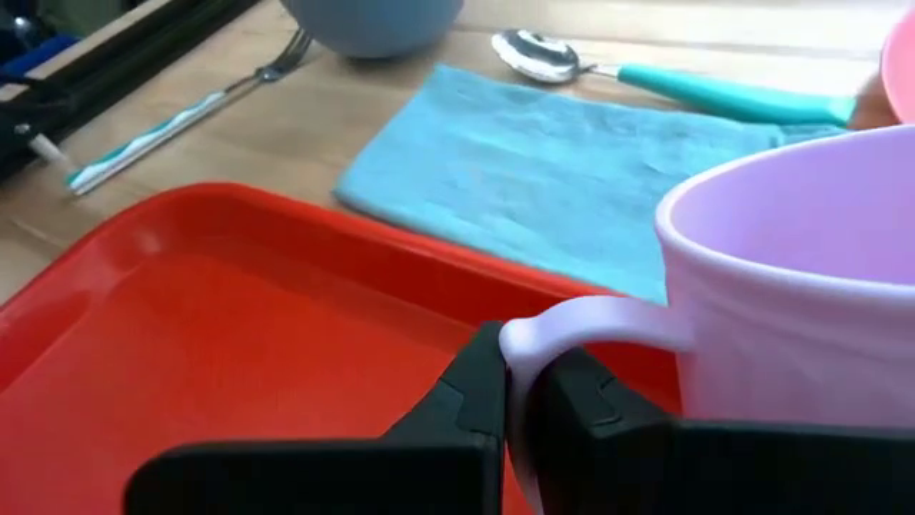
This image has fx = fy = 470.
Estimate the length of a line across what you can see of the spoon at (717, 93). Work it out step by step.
Actual size: about 19.9 cm
Opposite edges: (493, 47), (849, 121)
Size in the image = sqrt((849 - 493)^2 + (121 - 47)^2) = 364 px
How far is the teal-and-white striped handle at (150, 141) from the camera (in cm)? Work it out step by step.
Actual size: about 12.1 cm
Opposite edges: (71, 187), (224, 99)
Size in the image = sqrt((224 - 71)^2 + (187 - 99)^2) = 177 px
Depth = focal length * actual size / size in the image = 470 * 12.1 / 177 = 32.1 cm
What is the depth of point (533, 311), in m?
0.173
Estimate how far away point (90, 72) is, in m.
0.407
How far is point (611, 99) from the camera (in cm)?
27.2
